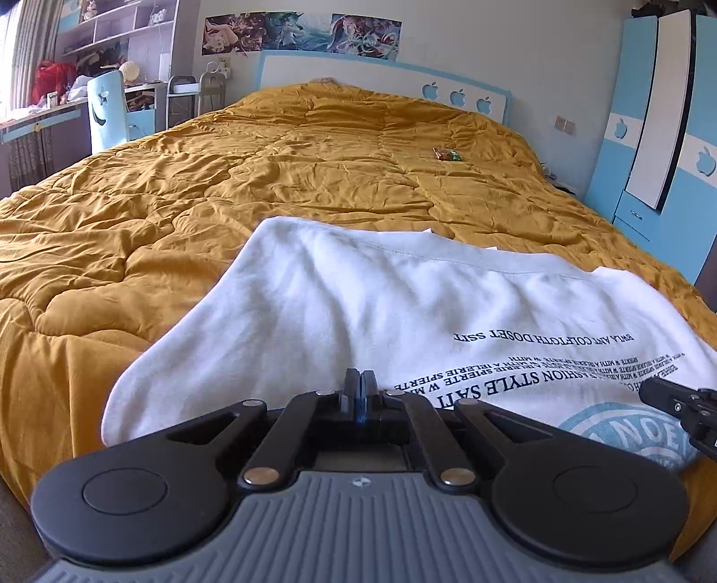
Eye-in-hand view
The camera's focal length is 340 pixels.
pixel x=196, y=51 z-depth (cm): 150.4
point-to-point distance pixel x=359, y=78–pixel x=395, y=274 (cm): 186.8
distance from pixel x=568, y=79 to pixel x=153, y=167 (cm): 238.7
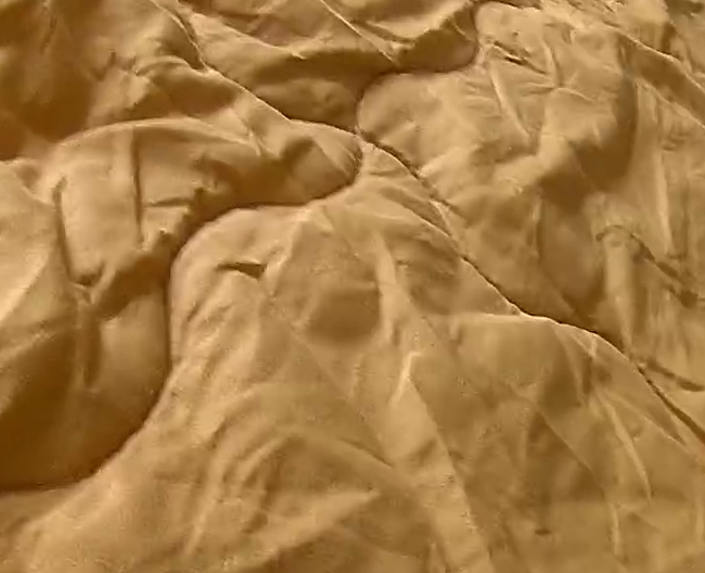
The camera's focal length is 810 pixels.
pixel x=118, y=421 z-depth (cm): 16.4
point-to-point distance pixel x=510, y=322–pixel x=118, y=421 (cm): 12.3
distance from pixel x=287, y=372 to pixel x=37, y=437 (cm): 6.2
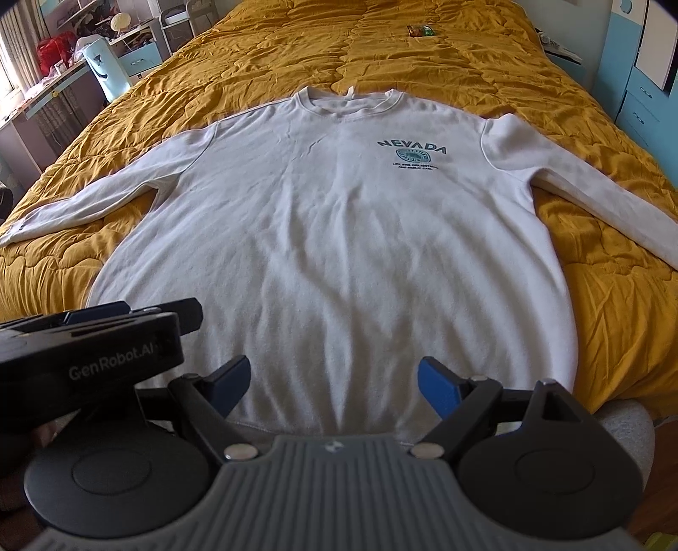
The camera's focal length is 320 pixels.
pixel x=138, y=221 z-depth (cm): 38.3
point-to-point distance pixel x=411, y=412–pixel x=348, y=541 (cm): 20.6
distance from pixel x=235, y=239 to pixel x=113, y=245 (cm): 19.5
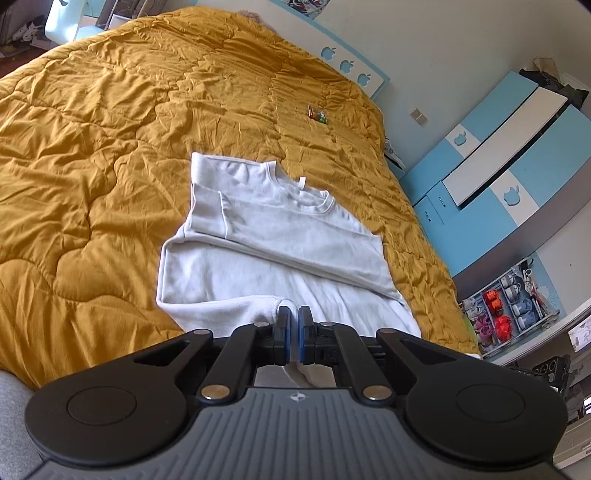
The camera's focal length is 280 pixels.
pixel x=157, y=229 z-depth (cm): 33.4
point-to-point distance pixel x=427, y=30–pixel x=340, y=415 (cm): 241.1
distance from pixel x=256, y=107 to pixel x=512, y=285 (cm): 199.6
